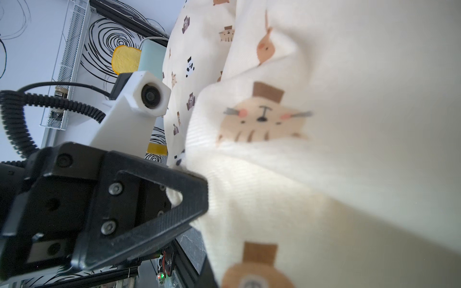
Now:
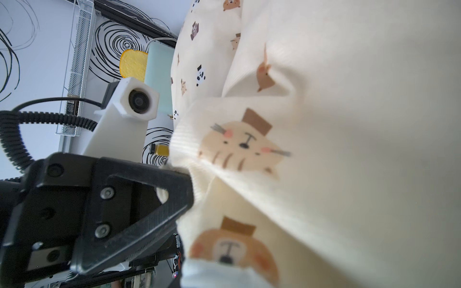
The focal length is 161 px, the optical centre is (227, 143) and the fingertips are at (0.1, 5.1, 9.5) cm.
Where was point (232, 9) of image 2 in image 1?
[222, 3]
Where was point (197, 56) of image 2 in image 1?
[187, 49]
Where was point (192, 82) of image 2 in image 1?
[182, 74]
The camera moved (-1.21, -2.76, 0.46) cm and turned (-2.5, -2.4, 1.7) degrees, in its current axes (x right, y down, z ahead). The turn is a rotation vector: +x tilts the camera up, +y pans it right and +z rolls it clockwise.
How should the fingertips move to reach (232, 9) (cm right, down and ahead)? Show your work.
In image 1: (222, 3)
Lens distortion: small, but non-square pixels can throw off triangulation
Depth: about 22.9 cm
Right of the camera: about 0.8 cm
Down from the camera: about -17.8 cm
From the fingertips = (right, down, depth) - fingertips = (0.8, -17.8, 22.9) - (0.1, 5.1, 9.5) = (0.7, -22.9, 13.4) cm
Is that point where the fingertips would close? no
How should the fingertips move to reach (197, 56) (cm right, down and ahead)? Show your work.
In image 1: (187, 49)
Lens distortion: small, but non-square pixels can throw off triangulation
Depth: about 27.8 cm
Right of the camera: about -5.2 cm
Down from the camera: about -14.0 cm
From the fingertips = (right, down, depth) - fingertips = (-5.2, -14.0, 27.8) - (0.1, 5.1, 9.5) = (-5.3, -19.1, 18.3) cm
Is that point where the fingertips would close? no
